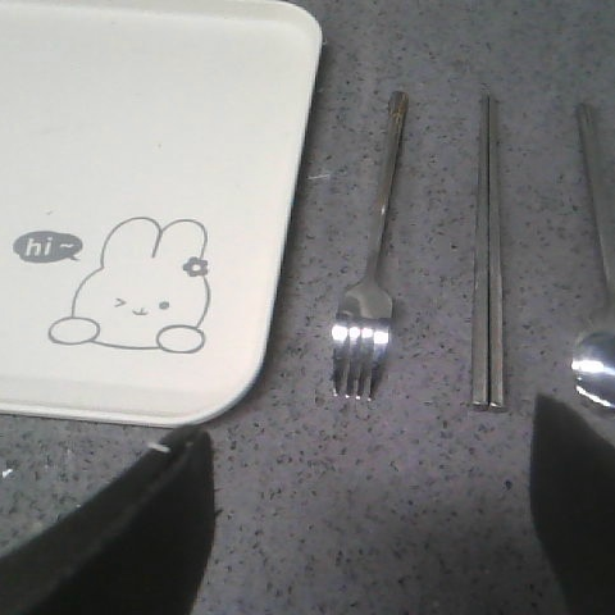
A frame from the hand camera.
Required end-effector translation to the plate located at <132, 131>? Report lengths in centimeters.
12.8 centimetres to the left, 3.3 centimetres up and 24.9 centimetres forward from the fingertips.

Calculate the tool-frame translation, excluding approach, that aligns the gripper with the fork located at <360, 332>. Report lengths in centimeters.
To center the fork located at <360, 332> on the tool axis, the gripper moves 0.6 centimetres to the left and 4.3 centimetres down.

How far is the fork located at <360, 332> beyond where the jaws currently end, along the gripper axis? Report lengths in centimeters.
About 15.6 centimetres.

